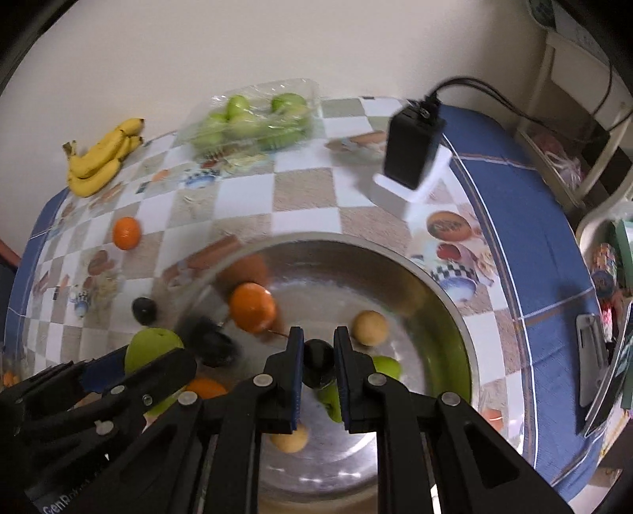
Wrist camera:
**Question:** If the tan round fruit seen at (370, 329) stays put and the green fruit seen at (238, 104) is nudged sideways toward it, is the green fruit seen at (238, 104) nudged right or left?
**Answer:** right

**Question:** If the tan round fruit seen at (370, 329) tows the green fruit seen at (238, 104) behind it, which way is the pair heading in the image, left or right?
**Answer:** right

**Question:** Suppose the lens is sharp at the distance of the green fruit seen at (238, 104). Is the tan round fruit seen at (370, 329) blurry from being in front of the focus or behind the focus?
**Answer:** in front of the focus

